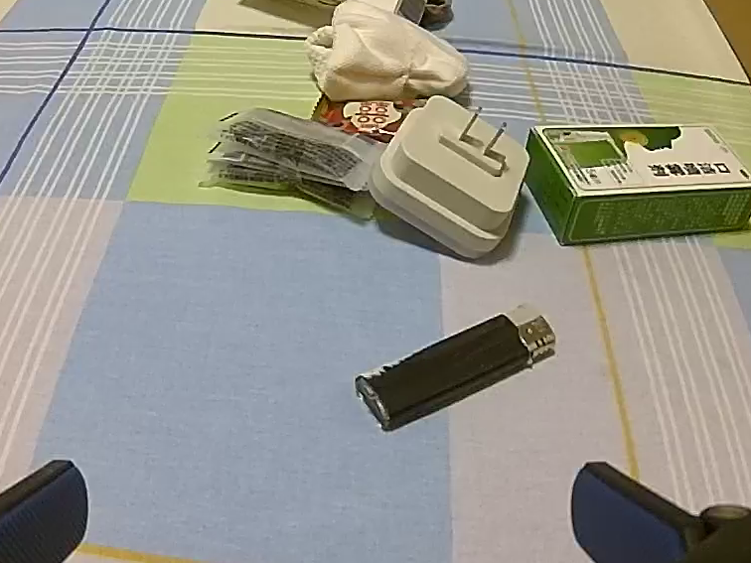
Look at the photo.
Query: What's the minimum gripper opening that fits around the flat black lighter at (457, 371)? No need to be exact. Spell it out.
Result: twenty-four millimetres
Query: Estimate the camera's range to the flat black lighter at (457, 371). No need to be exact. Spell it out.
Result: two hundred seventy-one millimetres
